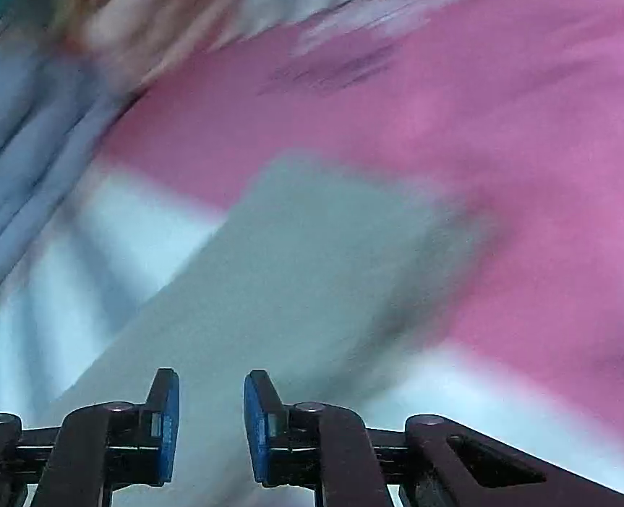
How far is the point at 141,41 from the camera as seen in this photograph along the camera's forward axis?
2.675ft

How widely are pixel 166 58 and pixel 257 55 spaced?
0.37 meters

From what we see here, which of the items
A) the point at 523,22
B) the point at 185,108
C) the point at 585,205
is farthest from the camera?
the point at 185,108

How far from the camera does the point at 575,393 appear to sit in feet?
0.45

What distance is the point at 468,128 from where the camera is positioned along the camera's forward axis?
0.24 m

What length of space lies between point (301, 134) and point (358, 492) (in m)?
0.30

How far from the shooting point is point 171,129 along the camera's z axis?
0.58 m

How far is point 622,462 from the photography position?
0.12 metres

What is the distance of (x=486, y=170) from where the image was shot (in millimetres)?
215

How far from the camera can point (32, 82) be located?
0.79m

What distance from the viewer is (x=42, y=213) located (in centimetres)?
82.4

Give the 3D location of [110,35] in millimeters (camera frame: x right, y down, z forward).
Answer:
(-320, -361, 791)

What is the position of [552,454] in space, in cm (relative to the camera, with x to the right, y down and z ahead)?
(6.8, 5.4, 13.1)

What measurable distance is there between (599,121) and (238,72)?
41.9 centimetres

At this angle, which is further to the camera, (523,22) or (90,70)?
(90,70)

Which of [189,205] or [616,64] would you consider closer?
[616,64]

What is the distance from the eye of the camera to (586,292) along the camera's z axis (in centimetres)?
15.3

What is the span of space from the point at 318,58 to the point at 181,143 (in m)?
0.17

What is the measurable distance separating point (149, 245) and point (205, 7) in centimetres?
60.1

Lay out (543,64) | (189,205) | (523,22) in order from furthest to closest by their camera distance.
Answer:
(189,205) > (523,22) > (543,64)

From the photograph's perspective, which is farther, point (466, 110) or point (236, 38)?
point (236, 38)

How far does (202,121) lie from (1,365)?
13.14 inches

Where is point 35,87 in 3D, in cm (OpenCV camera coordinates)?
(-45.8, -28.6, 79.4)
